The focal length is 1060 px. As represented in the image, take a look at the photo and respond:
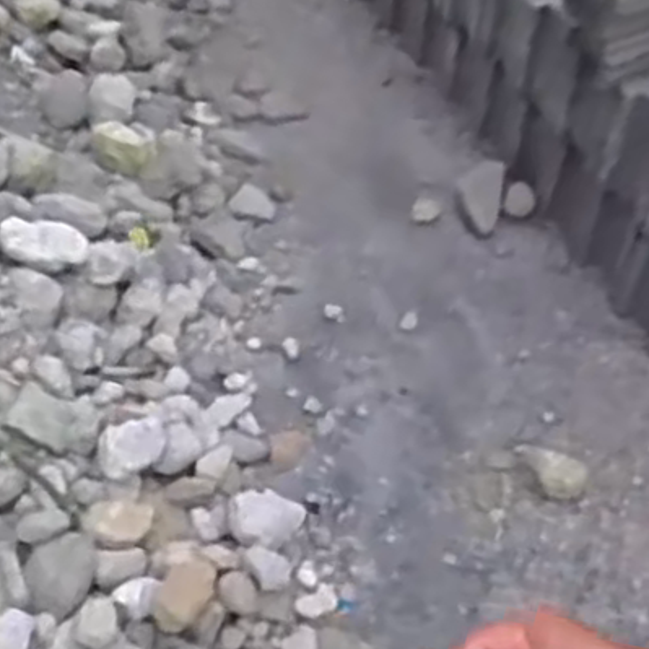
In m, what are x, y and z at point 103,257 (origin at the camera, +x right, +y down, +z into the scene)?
(-0.375, -0.112, 1.776)

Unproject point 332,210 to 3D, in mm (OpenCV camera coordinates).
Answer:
(14, -226, 2133)

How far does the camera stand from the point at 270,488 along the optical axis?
165.6 centimetres

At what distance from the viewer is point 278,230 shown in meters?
2.057

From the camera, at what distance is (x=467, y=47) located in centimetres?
218.0

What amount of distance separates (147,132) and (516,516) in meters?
0.992

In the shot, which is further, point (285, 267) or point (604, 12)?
point (285, 267)

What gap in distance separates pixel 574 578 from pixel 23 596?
0.815m

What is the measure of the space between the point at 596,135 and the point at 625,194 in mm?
114

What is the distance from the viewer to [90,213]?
1831 mm

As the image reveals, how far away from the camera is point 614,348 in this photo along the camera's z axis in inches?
75.46

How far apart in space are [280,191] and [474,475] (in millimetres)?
723

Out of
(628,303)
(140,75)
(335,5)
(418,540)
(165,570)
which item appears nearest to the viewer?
(165,570)

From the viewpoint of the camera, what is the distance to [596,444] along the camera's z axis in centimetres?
178.0

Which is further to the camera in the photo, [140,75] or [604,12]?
[140,75]

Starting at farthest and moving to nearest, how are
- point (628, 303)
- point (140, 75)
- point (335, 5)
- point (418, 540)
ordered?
point (335, 5)
point (140, 75)
point (628, 303)
point (418, 540)

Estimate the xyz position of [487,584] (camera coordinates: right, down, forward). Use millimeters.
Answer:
(242, 391, 1610)

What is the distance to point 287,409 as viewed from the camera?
178.9 centimetres

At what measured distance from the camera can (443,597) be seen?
1.591 meters

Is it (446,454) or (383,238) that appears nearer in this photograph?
(446,454)

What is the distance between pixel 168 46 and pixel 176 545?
3.924 ft

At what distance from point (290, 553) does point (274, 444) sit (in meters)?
0.210

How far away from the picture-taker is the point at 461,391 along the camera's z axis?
6.125ft
